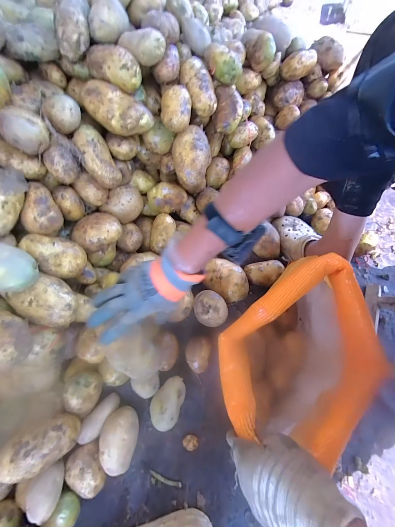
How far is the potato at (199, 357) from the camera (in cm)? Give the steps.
Opposite edges: (198, 337), (198, 374)
True span ≈ 8.2 cm
Span in pixels = 374 - 337 = 37 px
Focal length ≈ 220 px
Depth = focal length · true span / span in pixels = 220 · 8.2 / 37 = 48.8 cm
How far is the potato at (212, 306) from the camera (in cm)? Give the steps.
Opposite edges: (210, 290), (210, 327)
True span ≈ 8.1 cm
Span in pixels = 327 - 290 = 37 px
Depth = focal length · true span / span in pixels = 220 · 8.1 / 37 = 48.2 cm
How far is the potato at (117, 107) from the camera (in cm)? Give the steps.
Opposite edges: (84, 84), (148, 131)
True span ≈ 15.2 cm
Span in pixels = √((148 - 84)² + (131 - 84)²) = 79 px
Depth = focal length · true span / span in pixels = 220 · 15.2 / 79 = 42.3 cm
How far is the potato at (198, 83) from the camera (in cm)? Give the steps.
Opposite edges: (186, 59), (212, 115)
True span ≈ 13.1 cm
Span in pixels = √((212 - 186)² + (115 - 59)²) = 62 px
Depth = focal length · true span / span in pixels = 220 · 13.1 / 62 = 46.5 cm
